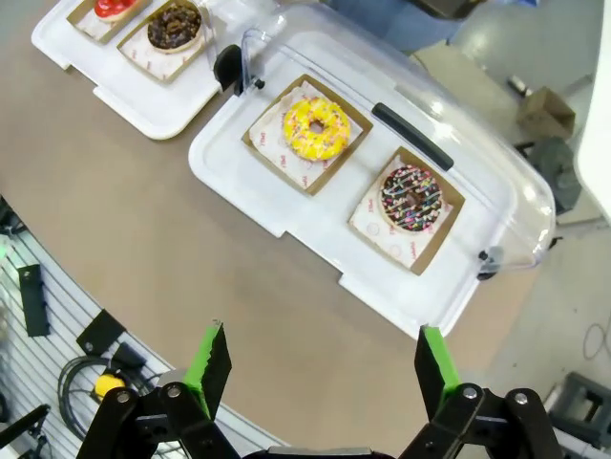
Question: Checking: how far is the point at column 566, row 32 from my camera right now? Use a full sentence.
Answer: Relative to the camera, the point at column 566, row 32 sits at a depth of 65.7 inches.

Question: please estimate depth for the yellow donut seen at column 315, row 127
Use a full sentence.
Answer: The yellow donut seen at column 315, row 127 has a depth from the camera of 19.3 inches.

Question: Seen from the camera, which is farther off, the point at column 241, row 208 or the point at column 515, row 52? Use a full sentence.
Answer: Looking at the point at column 241, row 208 and the point at column 515, row 52, the one further back is the point at column 515, row 52.

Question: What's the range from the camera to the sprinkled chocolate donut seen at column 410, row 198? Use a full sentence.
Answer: Seen from the camera, the sprinkled chocolate donut seen at column 410, row 198 lies at a depth of 18.7 inches.

